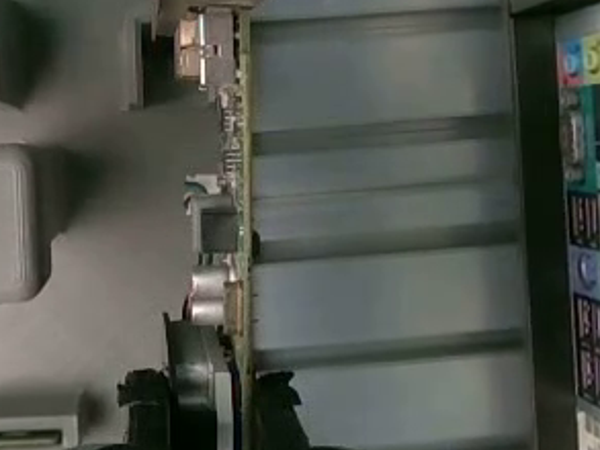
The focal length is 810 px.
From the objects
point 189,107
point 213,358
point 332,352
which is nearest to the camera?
point 213,358

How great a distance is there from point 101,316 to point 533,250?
0.152 meters

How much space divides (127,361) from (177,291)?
3.1cm

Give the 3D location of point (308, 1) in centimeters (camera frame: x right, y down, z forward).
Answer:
(0.3, -8.1, 29.0)

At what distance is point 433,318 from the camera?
1.014 ft

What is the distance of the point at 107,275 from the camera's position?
282 millimetres

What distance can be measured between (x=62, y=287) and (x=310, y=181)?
97mm

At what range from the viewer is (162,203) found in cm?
28.3

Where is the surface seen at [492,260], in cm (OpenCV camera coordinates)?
(6.9, 1.2, 31.1)

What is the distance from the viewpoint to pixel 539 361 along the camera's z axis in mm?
301

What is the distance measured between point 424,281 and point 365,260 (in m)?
0.023

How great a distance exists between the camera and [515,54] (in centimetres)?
28.8

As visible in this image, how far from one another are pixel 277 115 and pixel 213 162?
2.9 cm

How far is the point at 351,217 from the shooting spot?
301 millimetres

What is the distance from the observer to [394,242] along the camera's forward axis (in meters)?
0.304

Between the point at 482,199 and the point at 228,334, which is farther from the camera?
the point at 482,199

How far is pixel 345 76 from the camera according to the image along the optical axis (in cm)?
29.5

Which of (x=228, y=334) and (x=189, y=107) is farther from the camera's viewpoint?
(x=189, y=107)

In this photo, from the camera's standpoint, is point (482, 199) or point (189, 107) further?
point (482, 199)

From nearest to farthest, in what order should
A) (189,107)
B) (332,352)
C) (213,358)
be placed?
1. (213,358)
2. (189,107)
3. (332,352)

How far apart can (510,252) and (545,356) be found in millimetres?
38

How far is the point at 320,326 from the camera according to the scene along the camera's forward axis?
0.993ft

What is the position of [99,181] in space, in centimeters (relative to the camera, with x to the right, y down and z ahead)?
(-7.1, -1.5, 27.8)
